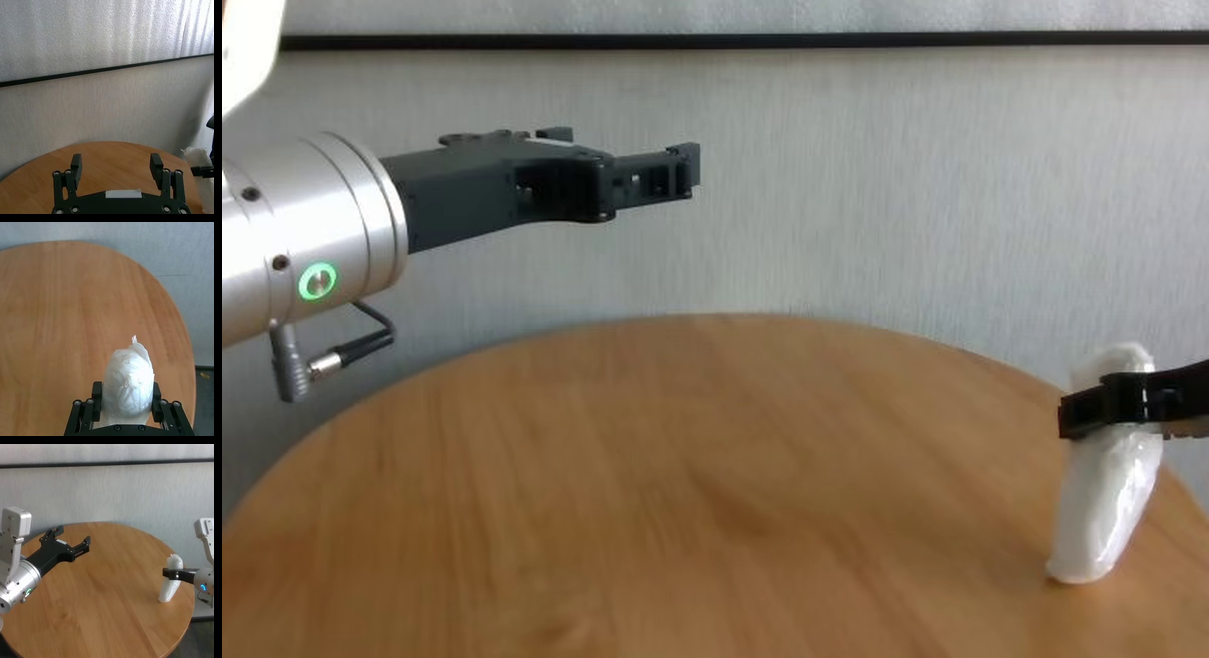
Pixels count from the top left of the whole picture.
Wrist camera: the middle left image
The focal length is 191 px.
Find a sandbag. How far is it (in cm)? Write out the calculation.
Pixel: (128, 378)
Edges: (104, 379), (153, 389)
Size in pixels = sqrt((153 - 104)^2 + (389 - 379)^2) = 50 px
Actual size: about 3.7 cm
Depth = focal length * actual size / size in pixels = 191 * 3.7 / 50 = 14.1 cm
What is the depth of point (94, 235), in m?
0.418
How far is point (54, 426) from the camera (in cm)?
23.6
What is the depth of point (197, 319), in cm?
63.3
